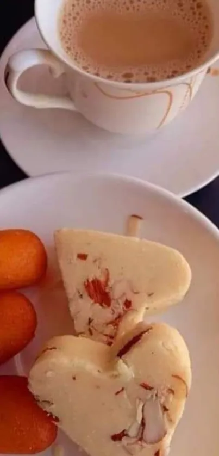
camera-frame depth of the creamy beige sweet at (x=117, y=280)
About 54.9 cm.
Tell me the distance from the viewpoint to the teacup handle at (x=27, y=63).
About 57.1 cm.
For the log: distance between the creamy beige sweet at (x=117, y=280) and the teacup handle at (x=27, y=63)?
About 9.9 cm.
